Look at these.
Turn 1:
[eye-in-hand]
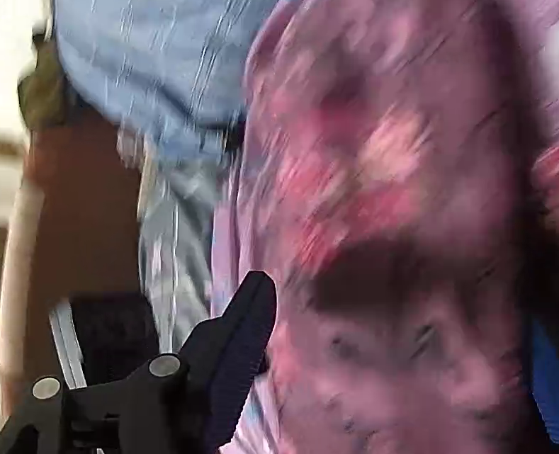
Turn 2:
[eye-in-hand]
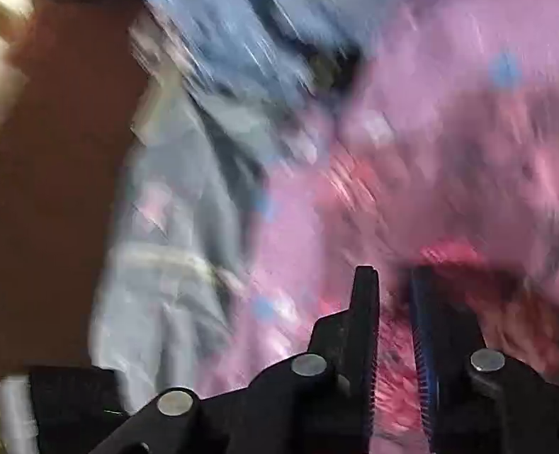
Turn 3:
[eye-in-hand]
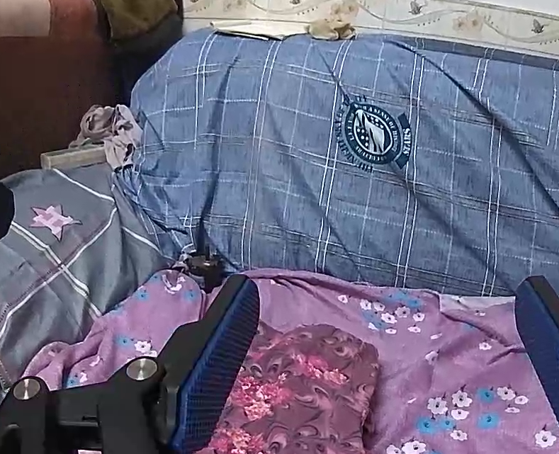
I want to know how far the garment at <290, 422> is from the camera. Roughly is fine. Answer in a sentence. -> From the viewpoint of this photo, the garment at <290, 422> is 41 cm away.
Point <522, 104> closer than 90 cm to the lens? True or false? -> true
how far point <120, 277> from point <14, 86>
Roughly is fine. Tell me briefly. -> The distance from point <120, 277> to point <14, 86> is 43 cm.
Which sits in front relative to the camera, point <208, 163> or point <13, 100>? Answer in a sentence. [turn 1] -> For point <208, 163> versus point <13, 100>, closer to the camera is point <208, 163>.
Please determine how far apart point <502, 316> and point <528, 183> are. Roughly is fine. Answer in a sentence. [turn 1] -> The vector from point <502, 316> to point <528, 183> has a length of 3 cm.
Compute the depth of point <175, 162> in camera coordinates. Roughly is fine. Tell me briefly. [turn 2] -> Judging by eye, point <175, 162> is 57 cm from the camera.
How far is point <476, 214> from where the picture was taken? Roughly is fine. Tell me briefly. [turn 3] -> The depth of point <476, 214> is 69 cm.
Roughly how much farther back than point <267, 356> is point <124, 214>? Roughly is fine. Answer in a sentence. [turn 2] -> The offset in depth of point <124, 214> relative to point <267, 356> is 30 cm.
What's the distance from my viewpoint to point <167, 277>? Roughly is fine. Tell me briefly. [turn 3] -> Looking through the camera, point <167, 277> is about 77 cm away.
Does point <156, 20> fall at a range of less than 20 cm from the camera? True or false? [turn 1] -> false
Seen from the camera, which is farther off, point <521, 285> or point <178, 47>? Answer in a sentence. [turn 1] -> Checking point <521, 285> against point <178, 47>, the farther from the camera turns out to be point <178, 47>.
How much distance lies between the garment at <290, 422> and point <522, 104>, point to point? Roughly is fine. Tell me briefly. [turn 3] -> Straight-line distance, the garment at <290, 422> to point <522, 104>: 65 cm.
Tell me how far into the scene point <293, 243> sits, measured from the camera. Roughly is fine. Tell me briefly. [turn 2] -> The camera is separated from point <293, 243> by 37 cm.
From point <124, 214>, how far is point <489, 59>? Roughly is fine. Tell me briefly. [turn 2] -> As the crow flies, point <124, 214> to point <489, 59> is 58 cm.
